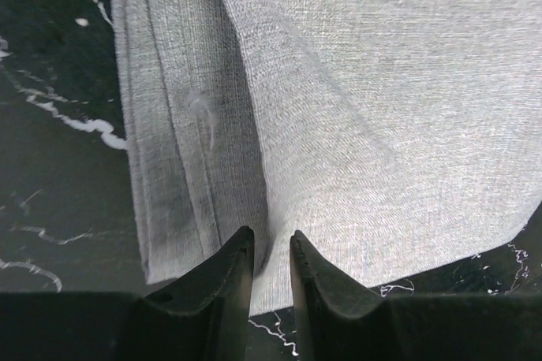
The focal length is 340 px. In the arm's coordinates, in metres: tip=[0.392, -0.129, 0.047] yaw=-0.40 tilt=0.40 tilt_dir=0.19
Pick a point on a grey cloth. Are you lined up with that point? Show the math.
Grey cloth: pixel (403, 113)
Going straight down, the gripper lands at: (257, 206)
Gap right in the image: about 0.079 m
Gap up in the image: about 0.033 m
Image right, in the arm's axes = (cos(yaw), sin(yaw)) = (cos(-0.40), sin(-0.40)) = (0.921, -0.389)
Image up, in the arm's axes = (-sin(yaw), cos(yaw)) = (0.389, 0.921)
Move = gap right * image right + gap up * image up = 0.079 * (0.921, -0.389) + 0.033 * (0.389, 0.921) = (0.086, 0.000) m
New position = tip + move = (0.392, -0.129) + (0.086, 0.000) = (0.478, -0.129) m
Length of the move = sqrt(0.086^2 + 0.000^2) = 0.086 m
Lined up (within 0.02 m)? 0.086 >= 0.02, so no
